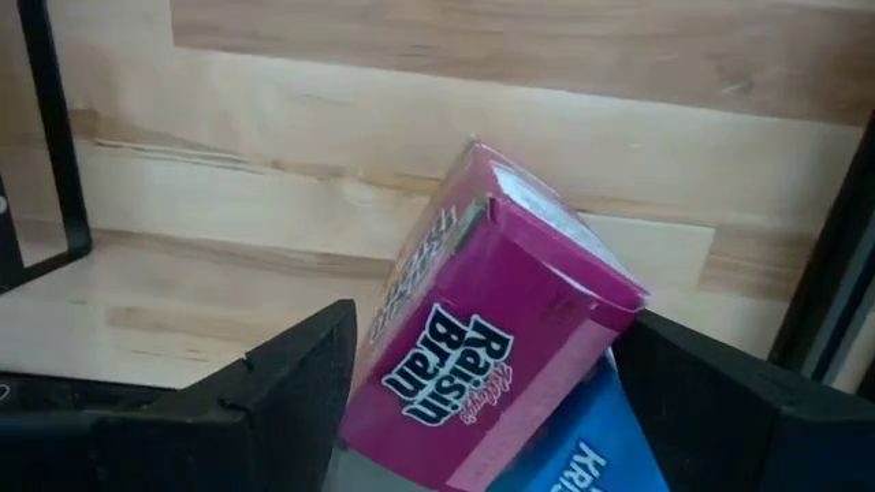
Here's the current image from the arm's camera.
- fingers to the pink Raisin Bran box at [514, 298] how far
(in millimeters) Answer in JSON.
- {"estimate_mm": 17}
